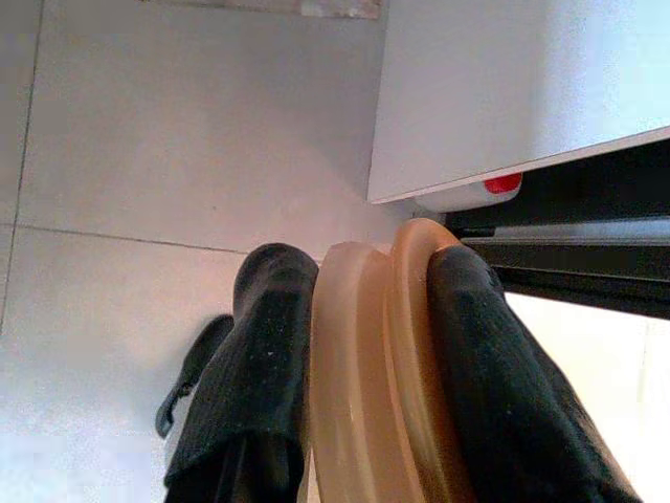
The segment joining the tan lid at (378,367) and the point at (362,345) has a length of 4mm.
The segment joining the point at (54,118) and the point at (86,459) has a length of 478mm.
The segment joining the point at (131,109) and the point at (88,47) has a length of 99mm.
The segment joining the point at (202,140) and the point at (395,126) has a length of 279mm.
Comparing the point at (86,459) and the tan lid at (378,367), the more distant object is the point at (86,459).
